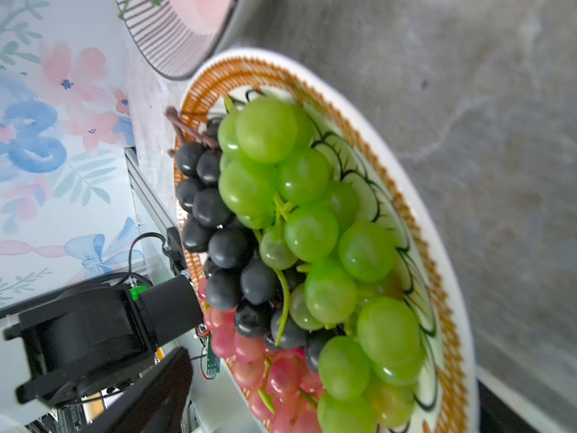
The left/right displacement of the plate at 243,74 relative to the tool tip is 2.8 cm to the left.
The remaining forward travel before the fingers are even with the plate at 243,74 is 4.8 cm.
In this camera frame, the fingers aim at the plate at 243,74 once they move up.
